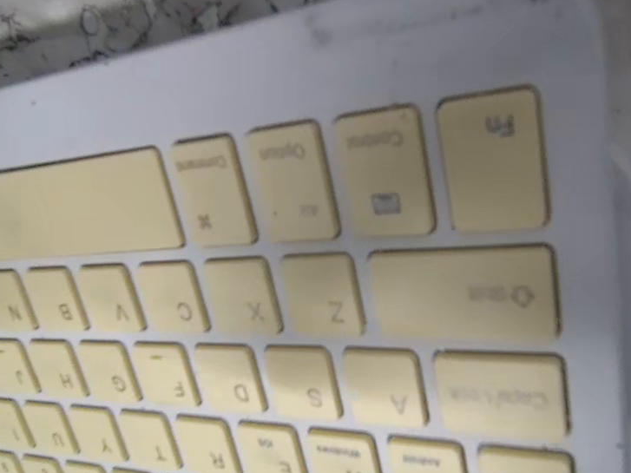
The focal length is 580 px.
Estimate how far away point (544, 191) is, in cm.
8.3
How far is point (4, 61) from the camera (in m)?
0.138
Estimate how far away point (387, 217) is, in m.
0.092
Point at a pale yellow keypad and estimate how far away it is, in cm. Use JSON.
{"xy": [321, 285], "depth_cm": 10.2}
